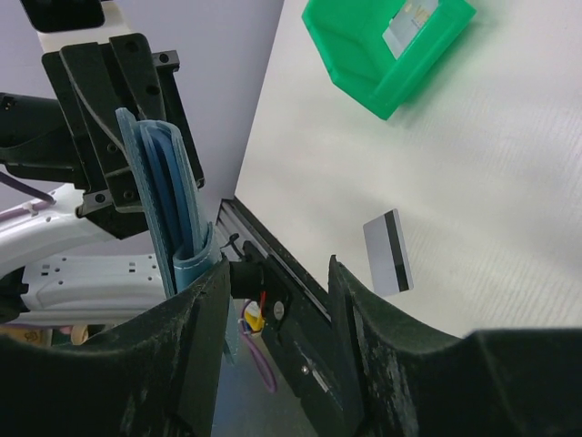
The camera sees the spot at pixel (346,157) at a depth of 45.8 cm.
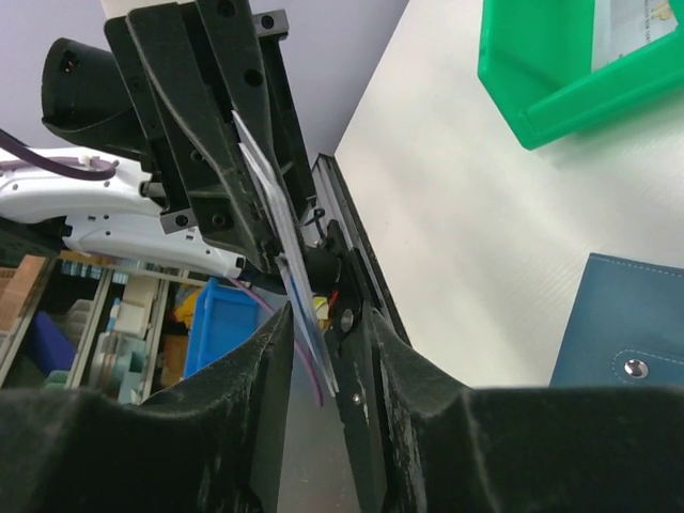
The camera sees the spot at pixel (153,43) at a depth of 16.4 cm.
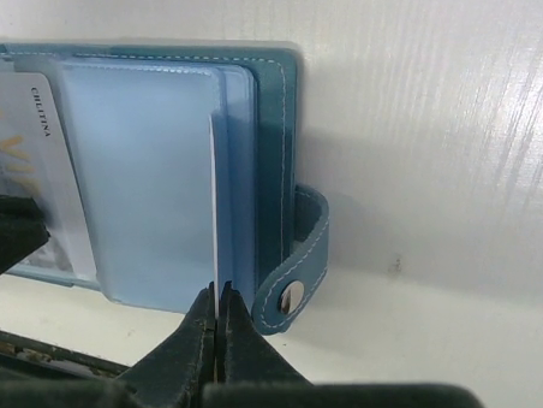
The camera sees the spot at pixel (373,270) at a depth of 16.3 cm.
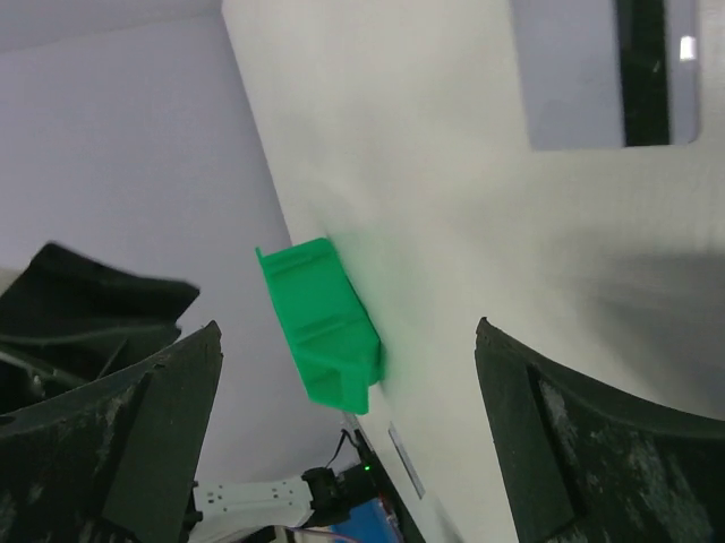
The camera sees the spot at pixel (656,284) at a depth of 11.4 cm.
